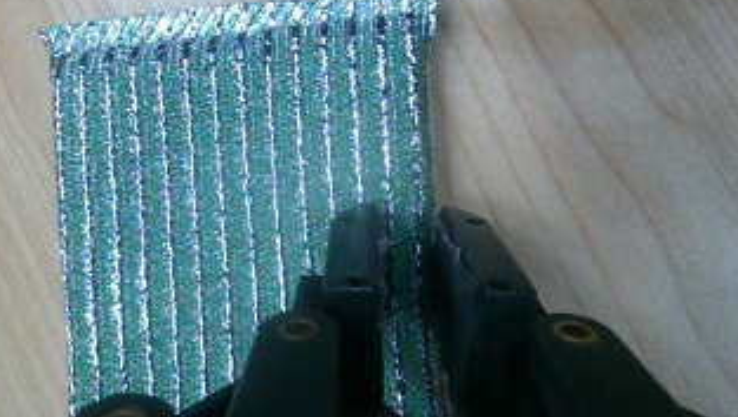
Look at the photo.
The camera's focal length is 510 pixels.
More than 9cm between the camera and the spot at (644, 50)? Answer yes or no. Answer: Yes
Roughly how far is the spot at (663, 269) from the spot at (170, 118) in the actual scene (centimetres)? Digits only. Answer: 11.4
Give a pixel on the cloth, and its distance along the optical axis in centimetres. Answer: (208, 168), 11.3cm
